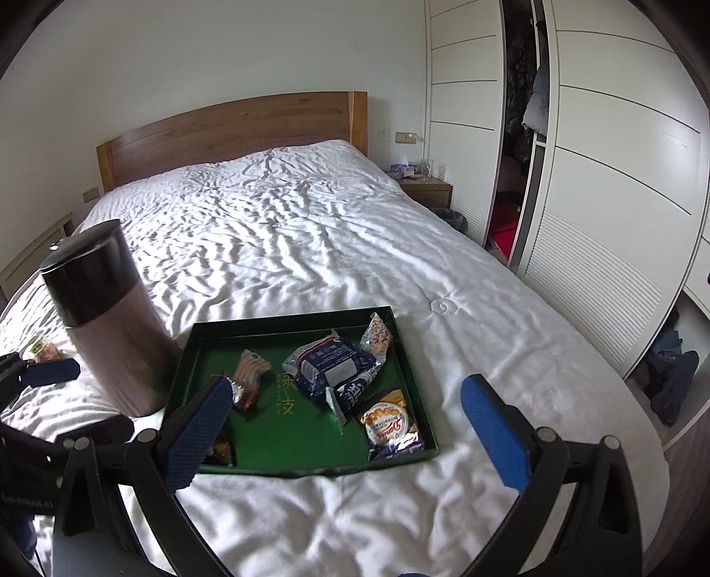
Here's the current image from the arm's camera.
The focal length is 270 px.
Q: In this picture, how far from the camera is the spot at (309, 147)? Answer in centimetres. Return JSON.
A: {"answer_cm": 135.4}
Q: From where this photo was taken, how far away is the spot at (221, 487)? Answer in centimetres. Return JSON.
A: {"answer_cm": 20.2}
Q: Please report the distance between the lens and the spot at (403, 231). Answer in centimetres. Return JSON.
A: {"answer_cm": 63.9}
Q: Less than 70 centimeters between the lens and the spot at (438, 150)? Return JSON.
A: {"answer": false}
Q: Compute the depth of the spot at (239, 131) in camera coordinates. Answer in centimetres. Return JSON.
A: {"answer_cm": 133.8}
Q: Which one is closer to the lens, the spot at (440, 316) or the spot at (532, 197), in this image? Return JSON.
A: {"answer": "spot at (440, 316)"}
